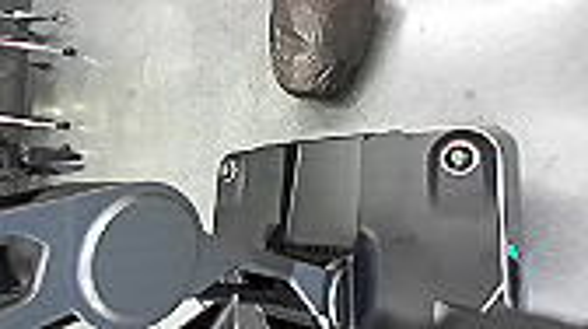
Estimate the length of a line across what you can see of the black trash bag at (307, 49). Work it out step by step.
Physical span ~ 24.9 cm
Endpoints: (271, 49), (365, 49)
Apparent span = 365 - 271 = 94 px
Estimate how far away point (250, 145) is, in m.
1.155
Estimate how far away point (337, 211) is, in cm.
65.9
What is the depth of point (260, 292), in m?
0.521
